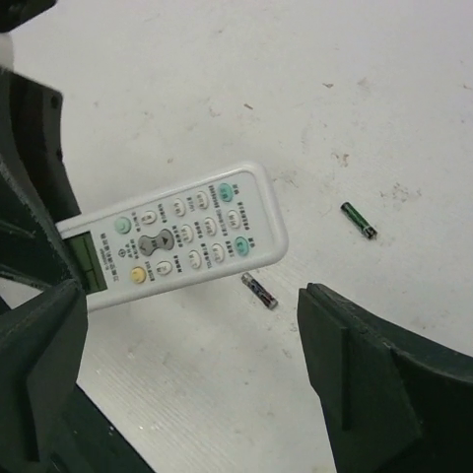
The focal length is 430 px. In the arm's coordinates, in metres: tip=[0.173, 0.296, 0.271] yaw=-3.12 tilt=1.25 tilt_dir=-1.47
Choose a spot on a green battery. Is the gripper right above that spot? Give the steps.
Green battery: pixel (349, 211)
Where the gripper would land: (259, 358)
Offset right in the image ~ 0.095 m
Offset up in the image ~ 0.138 m
Image right, in the arm's axes = (cos(yaw), sin(yaw)) = (cos(-3.12), sin(-3.12)) = (-1.000, -0.022)
Image up, in the arm's axes = (-sin(yaw), cos(yaw)) = (0.022, -1.000)
Move = offset right * image right + offset up * image up = 0.095 * (-1.000, -0.022) + 0.138 * (0.022, -1.000) = (-0.092, -0.140) m
New position = tip + move = (0.173, 0.296) + (-0.092, -0.140) = (0.081, 0.156) m
Distance to move = sqrt((-0.092)**2 + (-0.140)**2) = 0.168 m
Lined up (within 0.02 m)? 0.168 >= 0.02, so no
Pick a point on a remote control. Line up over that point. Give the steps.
Remote control: pixel (186, 236)
Where the gripper would land: (259, 358)
Offset right in the image ~ -0.011 m
Offset up in the image ~ 0.035 m
Image right, in the arm's axes = (cos(yaw), sin(yaw)) = (cos(-3.12), sin(-3.12)) = (-1.000, -0.022)
Image up, in the arm's axes = (-sin(yaw), cos(yaw)) = (0.022, -1.000)
Move = offset right * image right + offset up * image up = -0.011 * (-1.000, -0.022) + 0.035 * (0.022, -1.000) = (0.012, -0.035) m
New position = tip + move = (0.173, 0.296) + (0.012, -0.035) = (0.185, 0.261) m
Distance to move = sqrt(0.012**2 + (-0.035)**2) = 0.037 m
Already lined up (within 0.02 m)? 0.037 >= 0.02, so no
